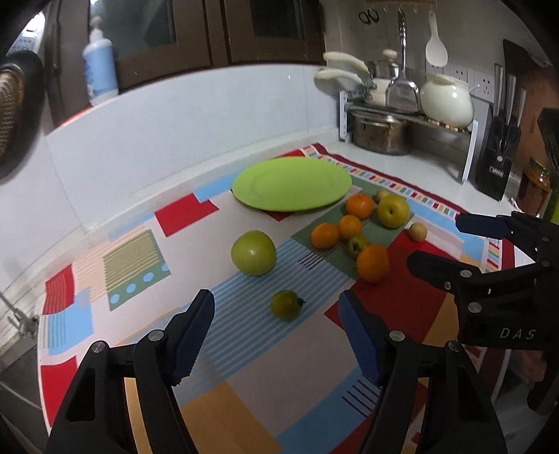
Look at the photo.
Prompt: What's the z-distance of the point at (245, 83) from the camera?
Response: About 0.390 m.

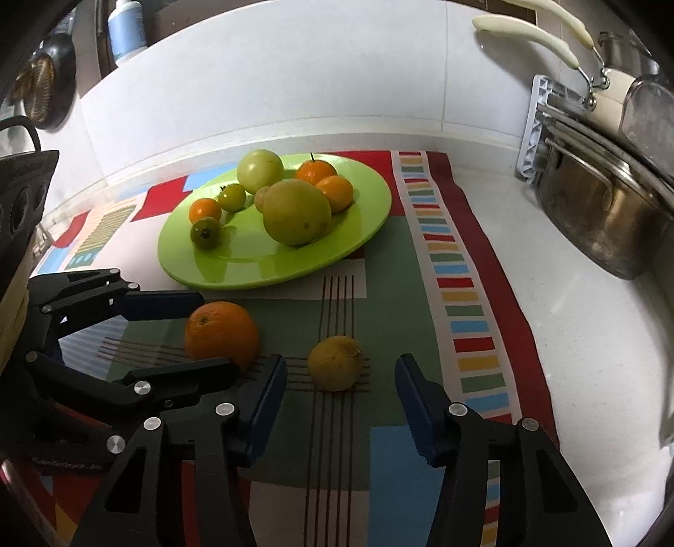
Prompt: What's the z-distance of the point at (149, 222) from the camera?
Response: About 0.263 m.

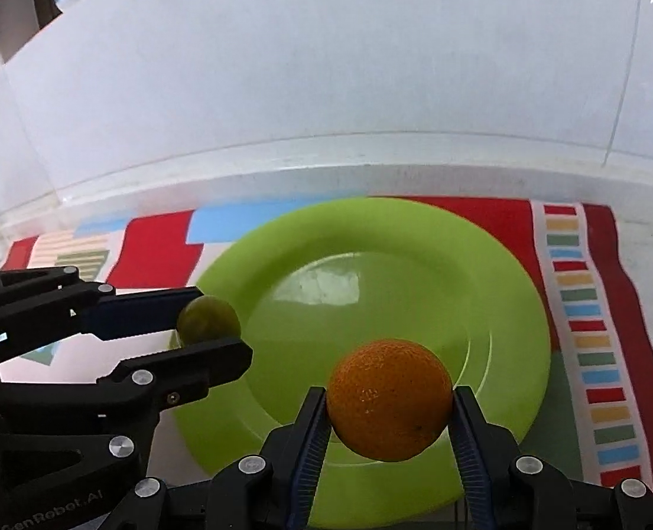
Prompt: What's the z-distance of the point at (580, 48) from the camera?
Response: About 0.177 m.

